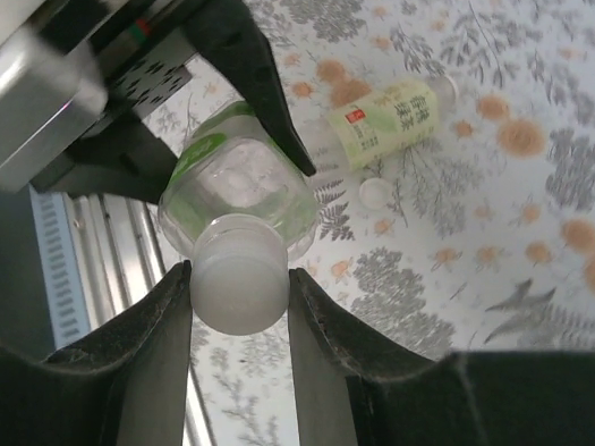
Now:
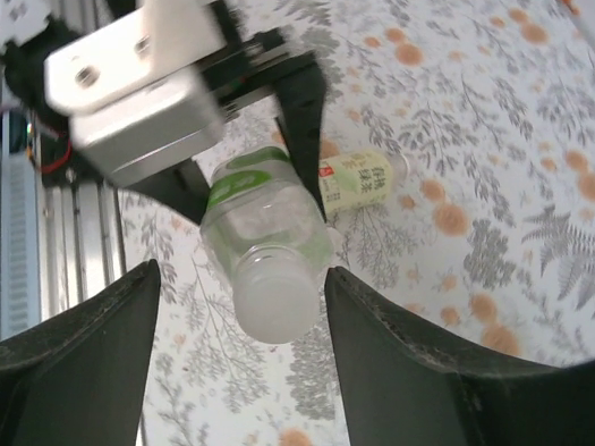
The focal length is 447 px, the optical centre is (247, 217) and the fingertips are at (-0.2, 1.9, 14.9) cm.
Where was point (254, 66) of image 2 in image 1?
[158, 10]
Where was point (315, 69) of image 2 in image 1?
out of view
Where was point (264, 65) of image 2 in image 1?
[170, 6]
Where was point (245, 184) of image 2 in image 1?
[201, 152]
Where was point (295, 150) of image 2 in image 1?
[249, 99]
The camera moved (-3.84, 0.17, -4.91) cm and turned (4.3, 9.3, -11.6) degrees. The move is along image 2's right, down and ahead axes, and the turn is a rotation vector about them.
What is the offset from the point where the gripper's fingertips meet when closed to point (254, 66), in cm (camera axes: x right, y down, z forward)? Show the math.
In image 1: (158, 10)
Lens distortion: small
With the camera's turn undone = (158, 10) rotated by (-4.3, -9.3, 11.6) degrees = (126, 21)
Shift in x = 126 − 254 = -128 px
Pixels from centre = 126 − 247 = -121 px
Depth = (focal length × move right − pixels from centre × move ahead) ÷ shift = (447 × (-3.84) − (-121) × (-4.91)) ÷ (-128) = (-1716.48 − 594.11) ÷ (-128) = -2310.59 ÷ (-128) = 18.1 cm
Right of the camera = (x − centre x) × depth ÷ focal length = (254 − 247) × 18.1 ÷ 447 = 0.3 cm
Down from the camera = (y − centre y) × depth ÷ focal length = (66 − 217) × 18.1 ÷ 447 = -6.1 cm
Offset = (right, down, depth) − fingertips = (0.3, -6.1, 18.1) − (-0.2, 1.9, 14.9) = (0.5, -8.0, 3.2) cm
Is that point where the fingertips would close? no
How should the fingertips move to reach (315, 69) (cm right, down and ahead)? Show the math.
In image 1: out of view, so can't triangulate
Depth ≈ 17.9 cm
Right of the camera = (x − centre x) × depth ÷ focal length = (315 − 247) × 17.9 ÷ 447 = 2.7 cm
Down from the camera = (y − centre y) × depth ÷ focal length = (69 − 217) × 17.9 ÷ 447 = -5.9 cm
Offset = (right, down, depth) − fingertips = (2.7, -5.9, 17.9) − (-0.2, 1.9, 14.9) = (2.9, -7.8, 3.0) cm
Is that point where the fingertips would close? no
